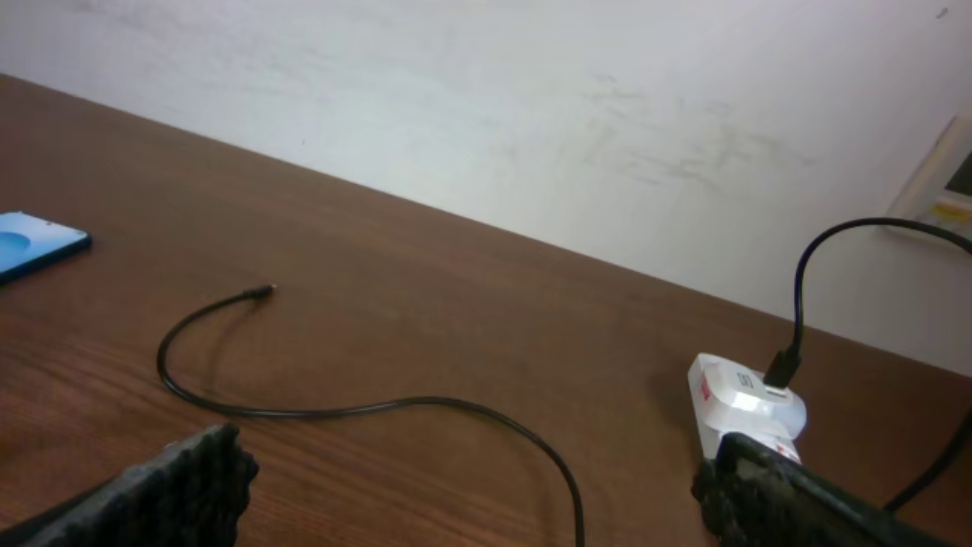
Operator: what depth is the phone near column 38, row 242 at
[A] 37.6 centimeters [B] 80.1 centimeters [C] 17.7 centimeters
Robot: A
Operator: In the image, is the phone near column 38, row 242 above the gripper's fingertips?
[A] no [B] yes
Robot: B
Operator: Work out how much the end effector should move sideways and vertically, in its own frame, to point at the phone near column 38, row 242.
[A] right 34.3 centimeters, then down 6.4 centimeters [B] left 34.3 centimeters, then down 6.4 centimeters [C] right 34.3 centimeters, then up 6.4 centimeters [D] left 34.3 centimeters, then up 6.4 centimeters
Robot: B
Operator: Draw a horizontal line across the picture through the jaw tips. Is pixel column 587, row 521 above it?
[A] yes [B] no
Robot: B
